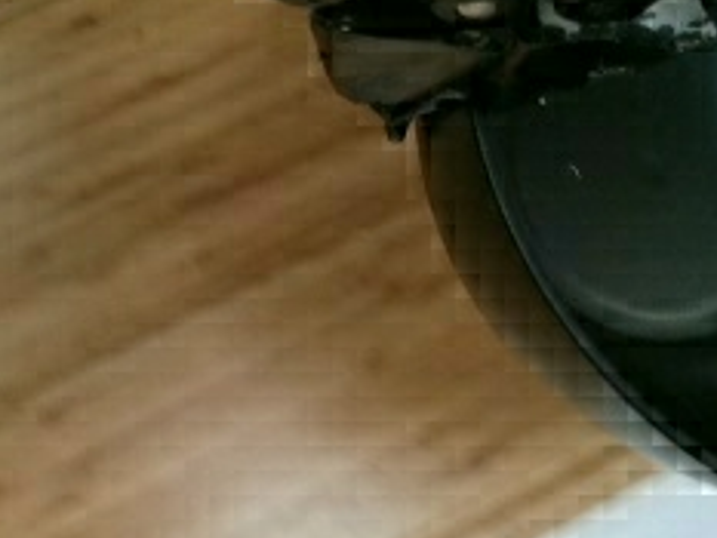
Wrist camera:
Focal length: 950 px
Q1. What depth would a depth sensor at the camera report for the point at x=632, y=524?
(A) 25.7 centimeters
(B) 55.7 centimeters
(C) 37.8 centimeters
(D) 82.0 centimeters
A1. C

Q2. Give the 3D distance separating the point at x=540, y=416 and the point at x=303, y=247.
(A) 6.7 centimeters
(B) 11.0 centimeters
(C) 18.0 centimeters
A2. B

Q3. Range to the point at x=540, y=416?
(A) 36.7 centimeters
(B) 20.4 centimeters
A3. A

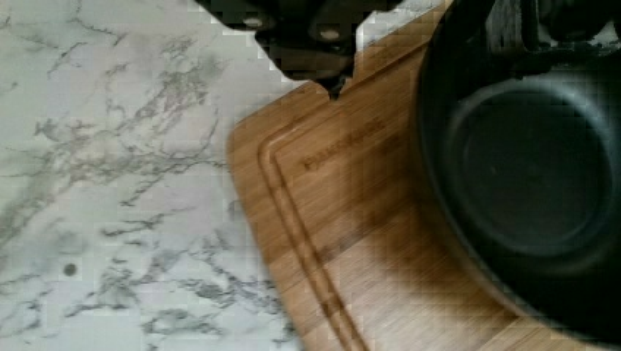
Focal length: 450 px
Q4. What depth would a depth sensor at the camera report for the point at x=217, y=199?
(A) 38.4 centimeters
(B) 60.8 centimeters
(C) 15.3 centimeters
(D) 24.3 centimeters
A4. D

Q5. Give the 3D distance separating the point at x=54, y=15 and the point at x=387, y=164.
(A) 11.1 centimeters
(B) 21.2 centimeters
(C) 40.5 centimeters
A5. B

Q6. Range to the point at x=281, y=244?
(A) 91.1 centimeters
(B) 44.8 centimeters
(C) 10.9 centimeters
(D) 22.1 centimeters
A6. D

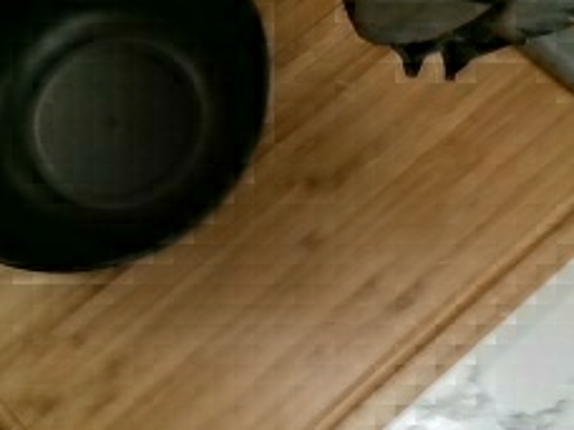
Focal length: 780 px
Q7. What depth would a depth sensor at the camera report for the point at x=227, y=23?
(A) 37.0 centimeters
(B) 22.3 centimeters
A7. A

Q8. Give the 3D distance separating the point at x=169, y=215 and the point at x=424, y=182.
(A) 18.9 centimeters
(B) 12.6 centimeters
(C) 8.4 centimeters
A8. B

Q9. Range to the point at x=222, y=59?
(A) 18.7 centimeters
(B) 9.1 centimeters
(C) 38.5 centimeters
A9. C

